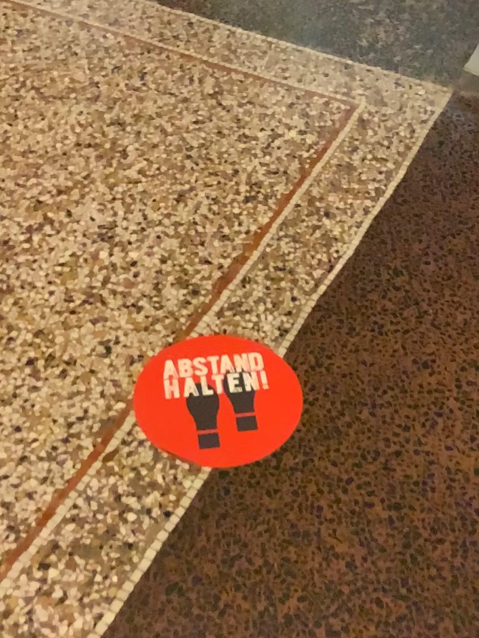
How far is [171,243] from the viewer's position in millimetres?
1835

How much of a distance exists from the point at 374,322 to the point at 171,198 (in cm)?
55

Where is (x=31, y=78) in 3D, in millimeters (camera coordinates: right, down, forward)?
(-517, -597, 2255)

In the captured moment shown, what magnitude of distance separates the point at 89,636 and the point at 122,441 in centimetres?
34

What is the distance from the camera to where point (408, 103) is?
7.29 feet

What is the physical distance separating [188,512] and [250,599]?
0.18 m

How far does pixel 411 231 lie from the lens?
1.88 metres

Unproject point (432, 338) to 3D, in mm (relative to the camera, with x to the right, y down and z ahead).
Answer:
(363, 37, 1653)

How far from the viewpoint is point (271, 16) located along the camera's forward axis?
2.51 meters

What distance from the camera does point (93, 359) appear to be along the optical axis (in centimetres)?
161

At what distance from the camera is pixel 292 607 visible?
1.28 m

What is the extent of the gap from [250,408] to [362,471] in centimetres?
22

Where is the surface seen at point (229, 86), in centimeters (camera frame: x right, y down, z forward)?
(-2, -58, 226)

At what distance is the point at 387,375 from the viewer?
1589 mm

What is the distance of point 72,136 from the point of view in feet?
6.85

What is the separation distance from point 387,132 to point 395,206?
282 mm

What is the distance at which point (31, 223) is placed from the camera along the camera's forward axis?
1.87m
